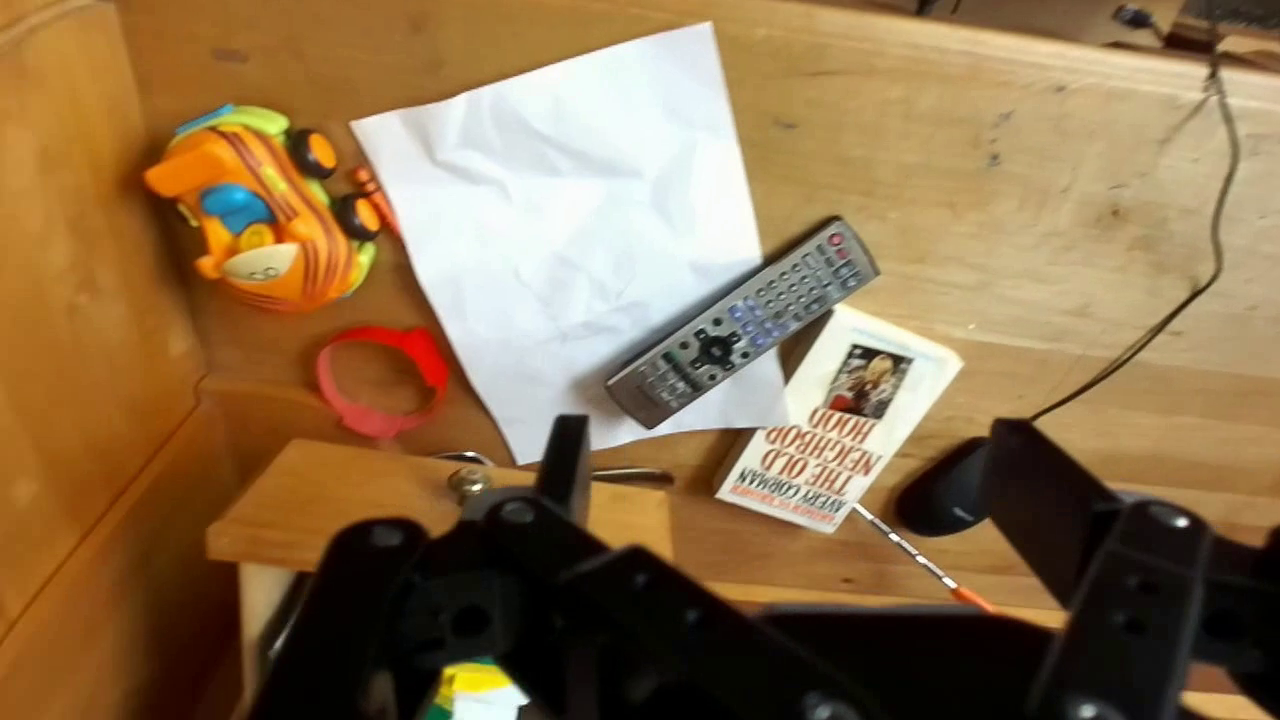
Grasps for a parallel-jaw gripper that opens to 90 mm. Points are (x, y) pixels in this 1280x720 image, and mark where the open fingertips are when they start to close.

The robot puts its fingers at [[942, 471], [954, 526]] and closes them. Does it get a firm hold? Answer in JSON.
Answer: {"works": true}

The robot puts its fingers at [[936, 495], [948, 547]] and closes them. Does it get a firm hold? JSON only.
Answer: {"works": false, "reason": "finger_hits_object"}

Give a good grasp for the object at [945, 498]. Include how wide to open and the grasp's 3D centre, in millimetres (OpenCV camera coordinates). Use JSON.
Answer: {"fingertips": [[901, 510], [976, 496]], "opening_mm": 57, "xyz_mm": [232, 112, 580]}

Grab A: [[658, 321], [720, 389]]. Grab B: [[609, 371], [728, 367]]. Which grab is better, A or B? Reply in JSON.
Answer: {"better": "A", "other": "finger_hits_object"}

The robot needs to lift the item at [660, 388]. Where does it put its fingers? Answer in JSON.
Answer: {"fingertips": [[628, 332], [706, 404]]}

